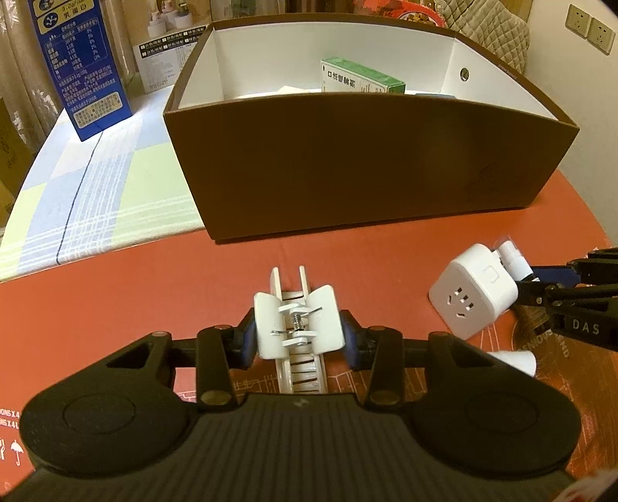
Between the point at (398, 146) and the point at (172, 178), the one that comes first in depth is the point at (398, 146).
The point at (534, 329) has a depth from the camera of 17.2 centimetres.
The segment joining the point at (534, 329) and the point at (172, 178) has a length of 36.6 centimetres.
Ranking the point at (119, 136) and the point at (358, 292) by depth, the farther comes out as the point at (119, 136).
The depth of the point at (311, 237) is 23.3 centimetres.
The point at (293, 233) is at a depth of 23.5 centimetres.
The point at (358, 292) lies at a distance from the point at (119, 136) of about 36.2 centimetres.
